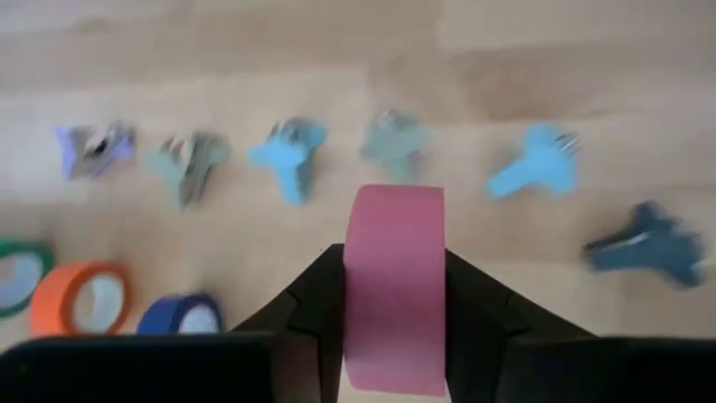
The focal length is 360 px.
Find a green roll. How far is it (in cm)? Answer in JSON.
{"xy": [24, 253], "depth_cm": 28.2}
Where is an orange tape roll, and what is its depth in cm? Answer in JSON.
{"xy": [97, 278], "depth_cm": 26.6}
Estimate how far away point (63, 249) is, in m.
0.30
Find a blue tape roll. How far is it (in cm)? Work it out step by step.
Position in the image: (182, 314)
Opposite edges: (143, 315), (219, 312)
Span in pixels = √((219 − 143)² + (315 − 312)²) = 76 px
Actual span ≈ 5.2 cm
Depth = focal length × actual span ÷ span in pixels = 360 × 5.2 ÷ 76 = 24.6 cm
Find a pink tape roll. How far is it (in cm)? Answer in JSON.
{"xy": [394, 253], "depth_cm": 8.4}
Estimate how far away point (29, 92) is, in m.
0.30
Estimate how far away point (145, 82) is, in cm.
28.3
